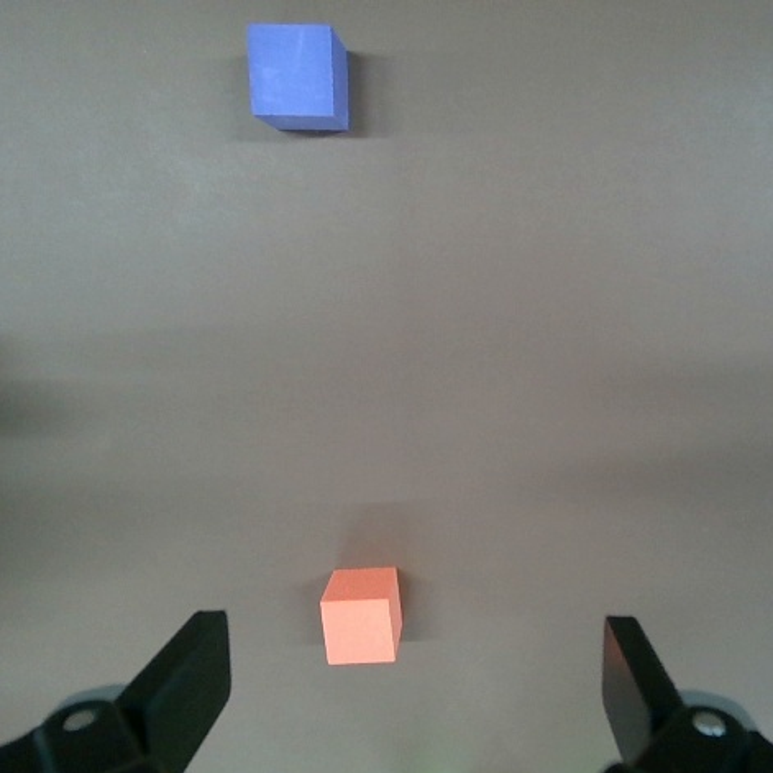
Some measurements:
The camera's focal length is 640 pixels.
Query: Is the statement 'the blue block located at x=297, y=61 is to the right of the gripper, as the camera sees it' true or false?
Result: false
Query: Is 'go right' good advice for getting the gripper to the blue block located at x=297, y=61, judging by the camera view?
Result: no
